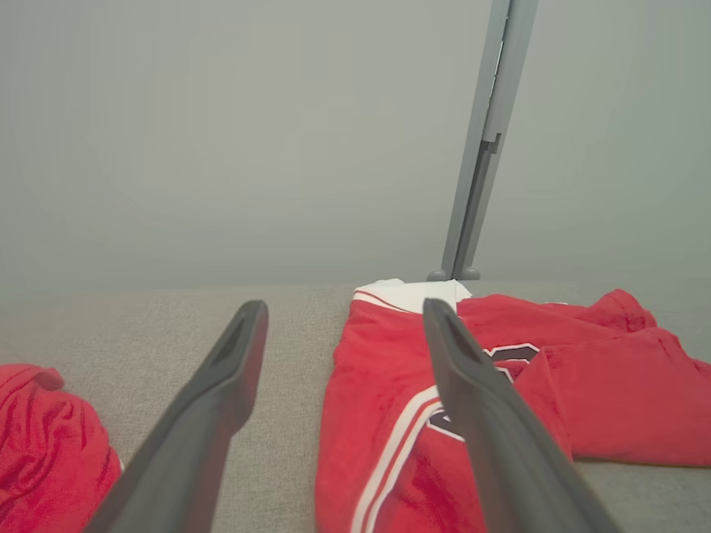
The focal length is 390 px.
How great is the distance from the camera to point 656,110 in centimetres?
71.3

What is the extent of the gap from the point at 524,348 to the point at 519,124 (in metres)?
0.52

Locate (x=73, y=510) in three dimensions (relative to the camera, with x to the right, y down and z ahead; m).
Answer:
(-0.134, 0.116, 0.174)

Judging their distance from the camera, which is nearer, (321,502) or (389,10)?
(321,502)

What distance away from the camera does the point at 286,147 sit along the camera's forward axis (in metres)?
0.62

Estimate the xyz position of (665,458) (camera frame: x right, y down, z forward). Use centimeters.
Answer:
(19.2, 11.9, 23.0)

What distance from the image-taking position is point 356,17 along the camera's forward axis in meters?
0.57

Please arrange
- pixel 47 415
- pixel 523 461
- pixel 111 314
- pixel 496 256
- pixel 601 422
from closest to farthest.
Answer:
pixel 523 461 < pixel 47 415 < pixel 601 422 < pixel 111 314 < pixel 496 256

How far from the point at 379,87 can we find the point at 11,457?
609 millimetres

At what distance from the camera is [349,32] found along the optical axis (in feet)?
1.88

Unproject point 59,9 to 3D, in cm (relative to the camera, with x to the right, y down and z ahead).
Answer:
(-37.5, -32.7, 48.5)

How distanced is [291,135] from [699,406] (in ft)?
1.90

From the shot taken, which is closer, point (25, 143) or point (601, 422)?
point (601, 422)

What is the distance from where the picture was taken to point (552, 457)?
6.1cm

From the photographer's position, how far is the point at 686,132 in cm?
74.0

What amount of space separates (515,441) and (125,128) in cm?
65.4

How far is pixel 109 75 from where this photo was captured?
53.0 centimetres

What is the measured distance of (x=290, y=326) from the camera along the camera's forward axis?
352mm

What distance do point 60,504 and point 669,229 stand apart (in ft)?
3.53

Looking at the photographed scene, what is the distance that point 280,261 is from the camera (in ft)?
2.31

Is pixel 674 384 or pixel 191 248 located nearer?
pixel 674 384

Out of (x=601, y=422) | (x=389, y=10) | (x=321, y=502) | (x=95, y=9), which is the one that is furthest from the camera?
(x=389, y=10)

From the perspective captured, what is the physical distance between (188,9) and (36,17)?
189 mm
